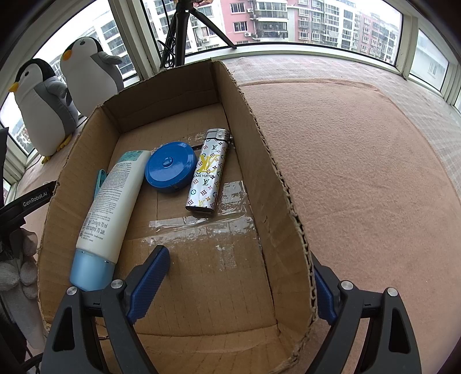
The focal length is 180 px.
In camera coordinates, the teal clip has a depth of 7.4 in.
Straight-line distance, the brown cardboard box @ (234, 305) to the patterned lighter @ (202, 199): 3.7 in.
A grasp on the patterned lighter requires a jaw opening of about 1.0 in.
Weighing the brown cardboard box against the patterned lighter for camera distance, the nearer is the brown cardboard box.
